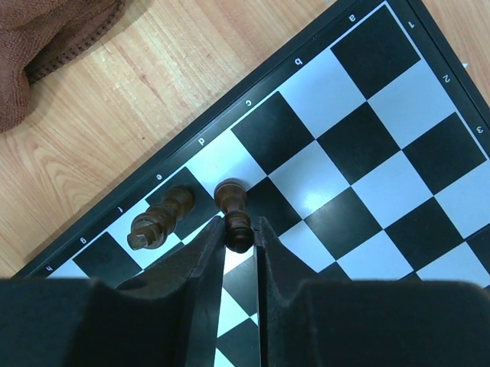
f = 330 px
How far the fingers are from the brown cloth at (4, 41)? approximately 142mm
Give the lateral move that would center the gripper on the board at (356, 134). 59mm right
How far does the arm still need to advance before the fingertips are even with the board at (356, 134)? approximately 46mm
